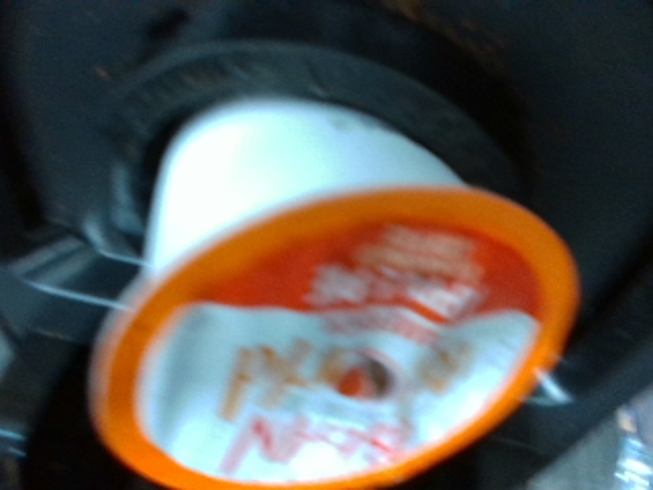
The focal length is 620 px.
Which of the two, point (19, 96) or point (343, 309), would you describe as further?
point (19, 96)

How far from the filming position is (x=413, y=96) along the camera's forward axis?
2.57 inches

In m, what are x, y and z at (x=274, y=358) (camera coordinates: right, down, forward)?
(-0.006, 0.012, 0.063)

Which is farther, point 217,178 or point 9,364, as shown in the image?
point 9,364

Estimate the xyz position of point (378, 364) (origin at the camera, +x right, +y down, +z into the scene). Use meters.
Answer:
(0.004, 0.013, 0.067)

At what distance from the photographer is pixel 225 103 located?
7.1cm

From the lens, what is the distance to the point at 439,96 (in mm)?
65

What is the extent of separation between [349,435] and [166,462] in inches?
0.83

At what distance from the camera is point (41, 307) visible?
119 millimetres

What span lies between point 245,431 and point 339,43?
43mm

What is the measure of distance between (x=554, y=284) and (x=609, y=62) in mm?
25

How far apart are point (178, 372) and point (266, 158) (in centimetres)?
2.3

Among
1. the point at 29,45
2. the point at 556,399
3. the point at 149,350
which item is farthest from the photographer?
the point at 556,399

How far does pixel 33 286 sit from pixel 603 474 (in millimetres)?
142

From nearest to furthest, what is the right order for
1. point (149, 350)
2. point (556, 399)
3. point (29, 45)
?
point (149, 350) < point (29, 45) < point (556, 399)

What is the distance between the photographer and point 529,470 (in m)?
0.125

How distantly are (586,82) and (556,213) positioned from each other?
0.022m

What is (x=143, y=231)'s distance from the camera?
9.5 cm

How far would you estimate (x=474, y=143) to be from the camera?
0.225 ft

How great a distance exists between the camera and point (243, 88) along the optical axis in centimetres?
6.9

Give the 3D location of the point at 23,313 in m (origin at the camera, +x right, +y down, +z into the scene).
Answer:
(-0.060, 0.013, 0.121)

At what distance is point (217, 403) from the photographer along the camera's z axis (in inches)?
2.59

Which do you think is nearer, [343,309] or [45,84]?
[343,309]
